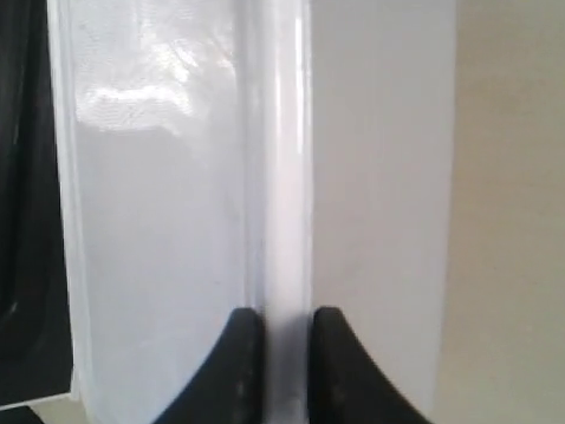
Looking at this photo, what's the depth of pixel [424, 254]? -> Somewhere near 208 millimetres.
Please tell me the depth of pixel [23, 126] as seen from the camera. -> It's about 335 millimetres away.
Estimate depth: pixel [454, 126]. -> Roughly 211 millimetres from the viewpoint.
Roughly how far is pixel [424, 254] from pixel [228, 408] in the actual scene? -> Best guess: 140 millimetres.
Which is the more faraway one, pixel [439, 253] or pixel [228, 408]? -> It's pixel [439, 253].
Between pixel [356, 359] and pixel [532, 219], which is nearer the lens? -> Pixel [356, 359] is in front.
